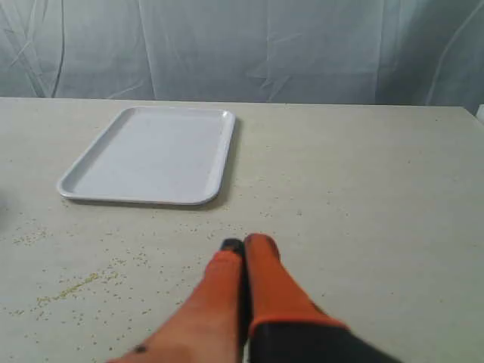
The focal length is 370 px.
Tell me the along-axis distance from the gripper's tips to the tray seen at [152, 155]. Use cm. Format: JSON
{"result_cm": 39.4}
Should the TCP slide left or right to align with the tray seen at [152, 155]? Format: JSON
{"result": "left"}
